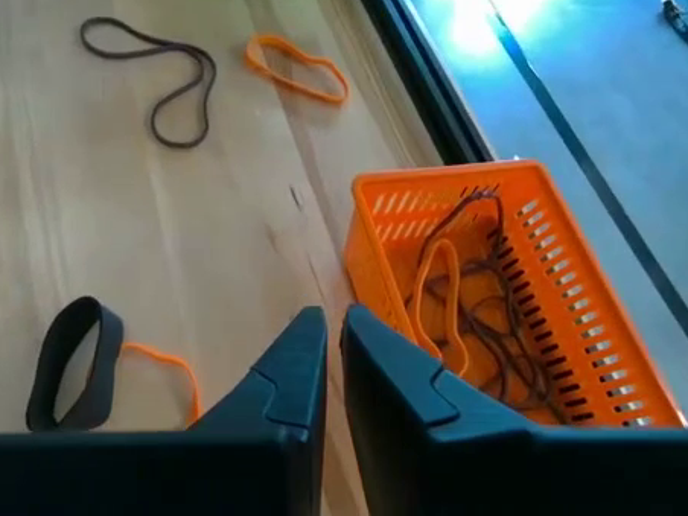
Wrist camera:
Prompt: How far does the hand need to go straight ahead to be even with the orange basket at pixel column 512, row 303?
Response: 146 mm along the approach axis.

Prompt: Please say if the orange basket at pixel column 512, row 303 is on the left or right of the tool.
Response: Hmm, right.

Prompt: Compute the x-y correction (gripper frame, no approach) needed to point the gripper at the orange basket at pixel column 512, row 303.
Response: Shift 110 mm to the right and 72 mm down.

